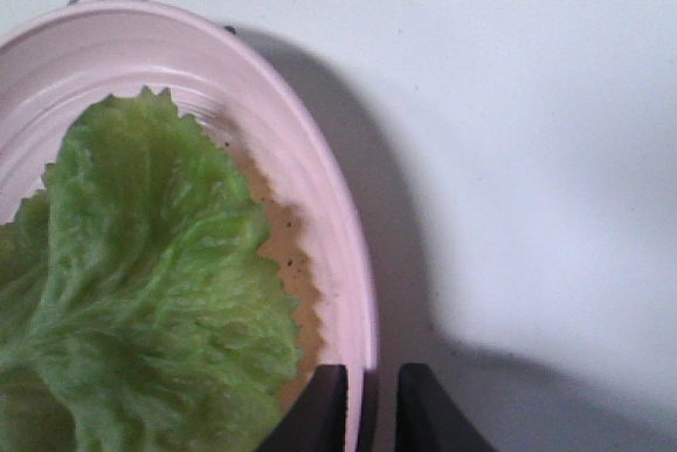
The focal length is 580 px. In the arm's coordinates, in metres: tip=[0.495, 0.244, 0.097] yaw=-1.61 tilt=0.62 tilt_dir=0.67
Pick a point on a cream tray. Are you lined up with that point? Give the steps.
Cream tray: pixel (254, 103)
Where the gripper would land if lowered vertically: (426, 390)
Error right in the image ≈ -0.049 m
Error up in the image ≈ 0.079 m
Image right, in the arm's axes = (cos(yaw), sin(yaw)) = (cos(-1.61), sin(-1.61)) = (-0.039, -0.999)
Image up, in the arm's axes = (-sin(yaw), cos(yaw)) = (0.999, -0.039)
Move = error right · image right + error up · image up = -0.049 · (-0.039, -0.999) + 0.079 · (0.999, -0.039) = (0.081, 0.046) m
Goal = tip + move = (0.495, 0.244) + (0.081, 0.046) = (0.576, 0.290) m
Length of the move = √(0.081² + 0.046²) = 0.093 m
Lined up (within 0.02 m)? 0.093 ≥ 0.02, so no
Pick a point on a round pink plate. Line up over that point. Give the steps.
Round pink plate: pixel (317, 189)
Where the gripper would land if lowered vertically: (426, 390)
Error right in the image ≈ -0.029 m
Error up in the image ≈ 0.053 m
Image right, in the arm's axes = (cos(yaw), sin(yaw)) = (cos(-1.61), sin(-1.61)) = (-0.039, -0.999)
Image up, in the arm's axes = (-sin(yaw), cos(yaw)) = (0.999, -0.039)
Move = error right · image right + error up · image up = -0.029 · (-0.039, -0.999) + 0.053 · (0.999, -0.039) = (0.054, 0.027) m
Goal = tip + move = (0.495, 0.244) + (0.054, 0.027) = (0.549, 0.271) m
Length of the move = √(0.054² + 0.027²) = 0.060 m
Already lined up (within 0.02 m)? 0.060 ≥ 0.02, so no
